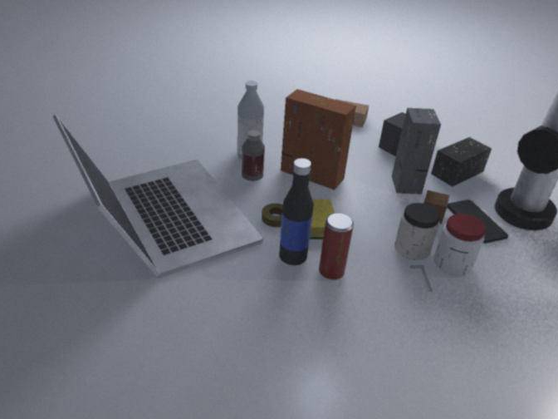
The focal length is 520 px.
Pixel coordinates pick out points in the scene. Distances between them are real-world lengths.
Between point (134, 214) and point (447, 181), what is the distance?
2.552ft

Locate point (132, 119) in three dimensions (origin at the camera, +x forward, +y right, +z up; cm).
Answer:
(153.8, -43.7, 26.8)

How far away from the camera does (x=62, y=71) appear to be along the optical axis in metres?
1.784

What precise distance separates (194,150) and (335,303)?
631 mm

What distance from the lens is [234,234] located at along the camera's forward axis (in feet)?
3.718

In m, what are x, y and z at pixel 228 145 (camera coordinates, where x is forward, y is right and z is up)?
(1.446, -0.140, 0.176)

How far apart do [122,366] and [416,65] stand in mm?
1567

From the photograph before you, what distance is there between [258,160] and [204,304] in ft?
1.423

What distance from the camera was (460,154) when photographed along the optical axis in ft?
4.375

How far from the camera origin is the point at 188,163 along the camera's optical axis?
4.408 feet

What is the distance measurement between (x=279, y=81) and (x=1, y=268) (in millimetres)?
1111

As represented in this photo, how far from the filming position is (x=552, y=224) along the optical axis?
4.096 ft

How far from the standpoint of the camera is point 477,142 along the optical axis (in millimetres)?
1385

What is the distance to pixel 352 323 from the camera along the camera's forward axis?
3.189ft

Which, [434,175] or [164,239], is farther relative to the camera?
[434,175]

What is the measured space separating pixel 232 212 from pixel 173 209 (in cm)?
13.3

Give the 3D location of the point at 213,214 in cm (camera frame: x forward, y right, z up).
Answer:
(118.1, -14.8, -1.2)

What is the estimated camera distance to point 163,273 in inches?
40.47

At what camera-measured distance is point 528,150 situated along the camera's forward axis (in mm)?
1147
